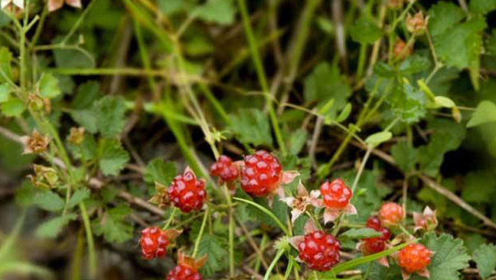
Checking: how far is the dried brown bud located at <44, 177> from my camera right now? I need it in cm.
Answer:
35.8
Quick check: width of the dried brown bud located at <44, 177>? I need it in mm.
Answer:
11
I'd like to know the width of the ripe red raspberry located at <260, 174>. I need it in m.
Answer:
0.015
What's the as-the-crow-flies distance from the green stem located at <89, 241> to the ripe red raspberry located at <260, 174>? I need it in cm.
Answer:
8.2
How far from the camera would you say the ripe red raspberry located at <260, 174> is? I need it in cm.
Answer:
32.5
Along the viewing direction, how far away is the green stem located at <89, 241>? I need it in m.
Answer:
0.372
